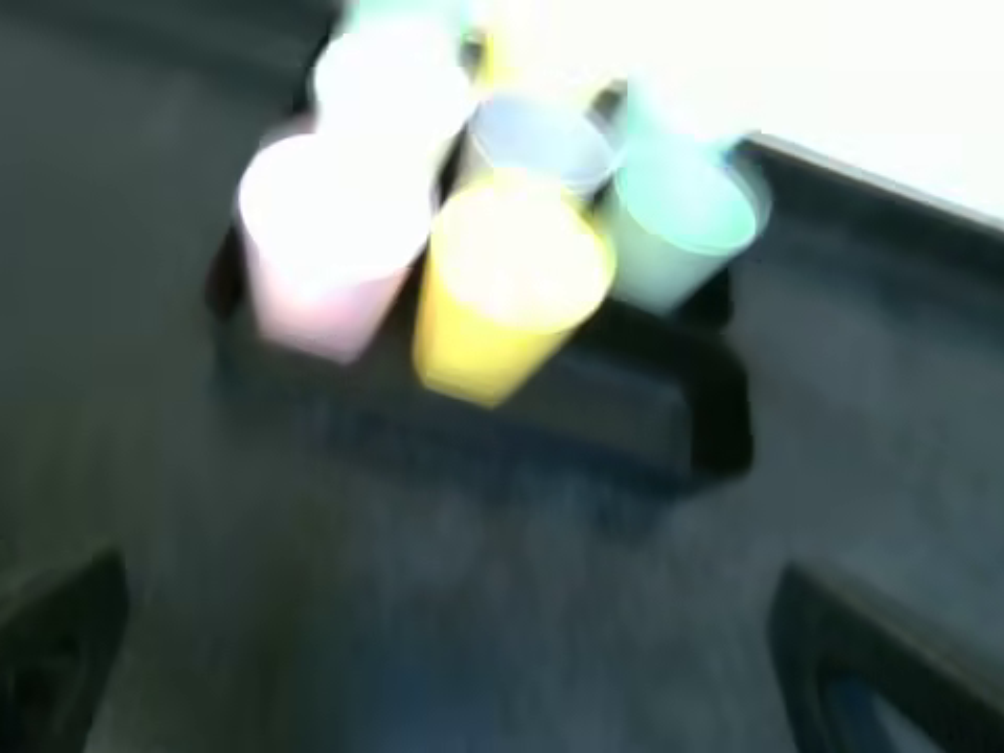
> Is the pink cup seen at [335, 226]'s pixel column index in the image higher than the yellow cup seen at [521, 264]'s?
No
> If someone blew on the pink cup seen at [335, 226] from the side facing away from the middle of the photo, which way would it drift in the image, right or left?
Right
